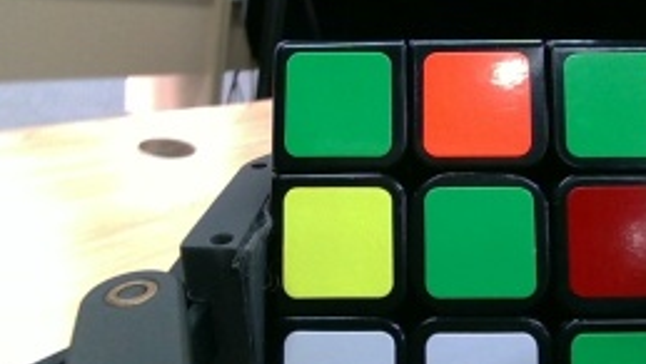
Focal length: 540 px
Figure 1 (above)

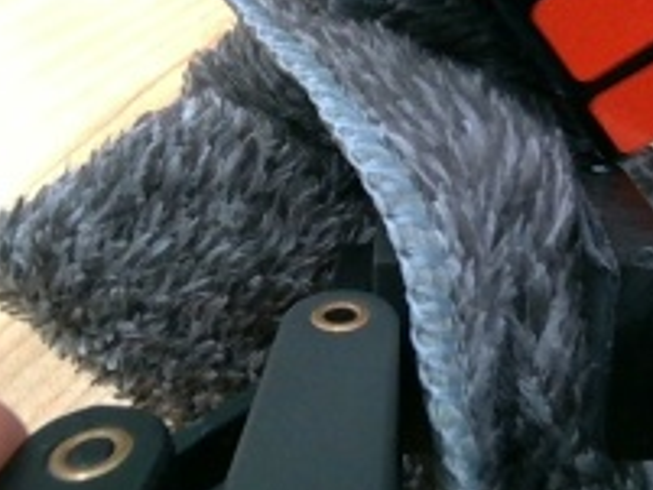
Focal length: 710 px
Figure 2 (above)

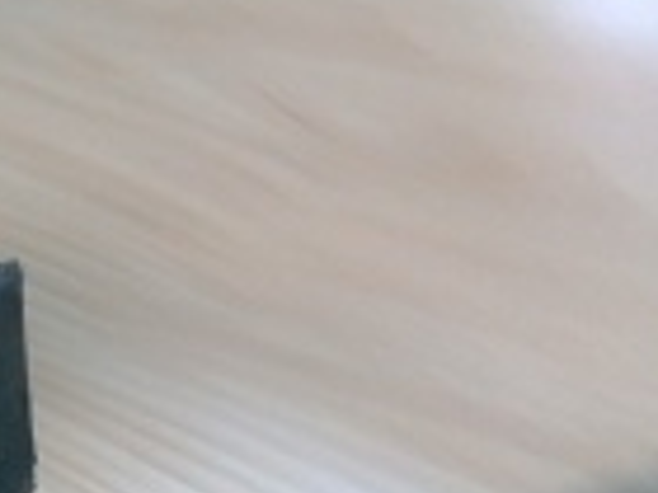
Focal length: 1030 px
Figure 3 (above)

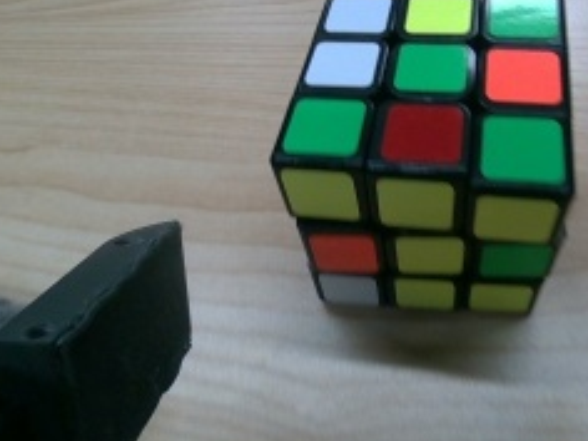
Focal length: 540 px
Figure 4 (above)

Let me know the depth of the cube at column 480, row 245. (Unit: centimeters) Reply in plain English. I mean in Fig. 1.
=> 7.9 cm from the camera.
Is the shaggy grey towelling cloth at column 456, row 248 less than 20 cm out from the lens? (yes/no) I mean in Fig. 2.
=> Yes
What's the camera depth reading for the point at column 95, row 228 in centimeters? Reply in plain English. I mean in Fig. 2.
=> About 11.1 cm.
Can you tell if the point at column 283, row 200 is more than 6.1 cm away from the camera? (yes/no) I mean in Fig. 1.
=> Yes
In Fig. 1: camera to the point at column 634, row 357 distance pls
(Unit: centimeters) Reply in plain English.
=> Roughly 7.2 cm from the viewpoint.
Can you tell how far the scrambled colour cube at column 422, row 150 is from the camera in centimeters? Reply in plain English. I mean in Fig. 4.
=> It's about 10.3 cm away.
